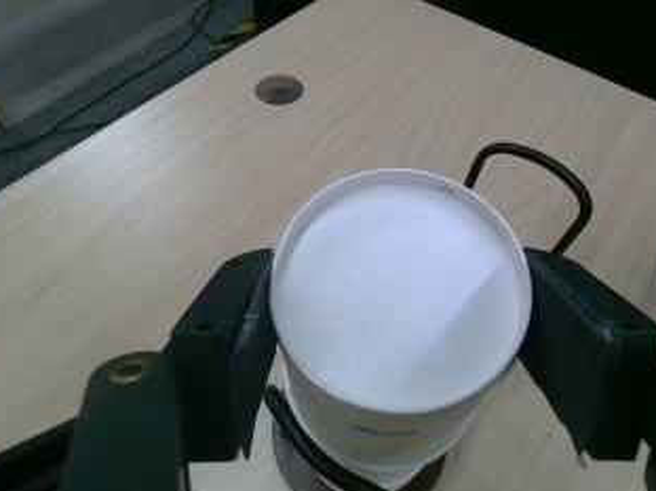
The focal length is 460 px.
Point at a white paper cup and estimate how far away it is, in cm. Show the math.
Location: (403, 289)
Endpoints: (281, 244), (490, 383)
Span in the image = √((490 - 281)² + (383 - 244)²) = 251 px
Real span ≈ 4.8 cm
Distance = focal length × real span / span in the image = 460 × 4.8 / 251 = 8.8 cm
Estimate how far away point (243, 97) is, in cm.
45.7
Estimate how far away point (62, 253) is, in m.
0.35
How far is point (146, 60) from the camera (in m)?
1.60
